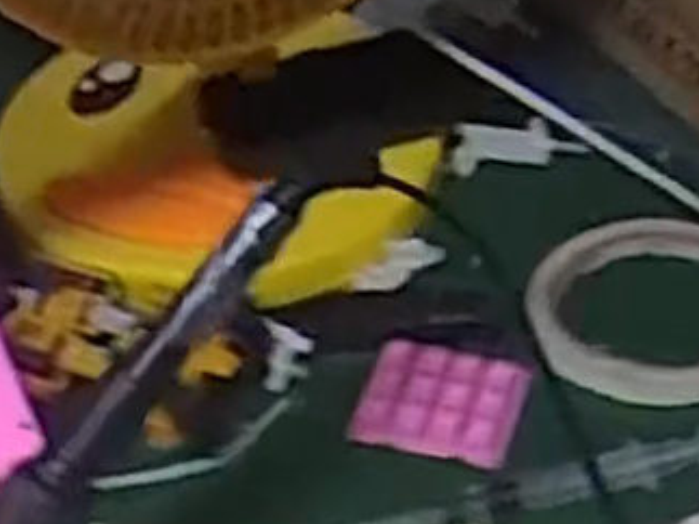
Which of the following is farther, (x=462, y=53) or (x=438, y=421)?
(x=462, y=53)

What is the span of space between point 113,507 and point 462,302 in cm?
16.1

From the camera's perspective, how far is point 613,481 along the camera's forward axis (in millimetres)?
561

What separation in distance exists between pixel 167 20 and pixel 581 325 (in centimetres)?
20.8

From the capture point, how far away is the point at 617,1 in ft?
2.315

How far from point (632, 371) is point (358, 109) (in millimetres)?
172

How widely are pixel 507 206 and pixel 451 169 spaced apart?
0.165ft

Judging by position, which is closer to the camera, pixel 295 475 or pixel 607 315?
pixel 295 475

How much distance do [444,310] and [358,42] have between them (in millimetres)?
128

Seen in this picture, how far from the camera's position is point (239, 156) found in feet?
2.221

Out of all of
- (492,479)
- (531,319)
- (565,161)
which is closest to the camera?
(492,479)

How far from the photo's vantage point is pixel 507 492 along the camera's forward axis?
21.98 inches

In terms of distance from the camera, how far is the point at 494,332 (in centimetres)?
62.9

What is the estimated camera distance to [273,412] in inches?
23.95

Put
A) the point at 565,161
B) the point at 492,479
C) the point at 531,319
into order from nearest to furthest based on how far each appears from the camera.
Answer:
1. the point at 492,479
2. the point at 531,319
3. the point at 565,161

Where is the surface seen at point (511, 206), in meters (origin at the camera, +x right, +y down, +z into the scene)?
(0.070, -0.024, 0.671)

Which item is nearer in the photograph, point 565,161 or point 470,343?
point 470,343

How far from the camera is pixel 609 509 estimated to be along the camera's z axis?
0.555m

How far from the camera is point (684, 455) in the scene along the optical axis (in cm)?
56.6

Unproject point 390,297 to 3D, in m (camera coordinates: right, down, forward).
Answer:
(0.017, 0.014, 0.634)

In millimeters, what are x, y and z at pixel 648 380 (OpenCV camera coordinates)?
(115, 46, 598)

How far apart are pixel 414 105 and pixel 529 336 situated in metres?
0.126

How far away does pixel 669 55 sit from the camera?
0.684 m
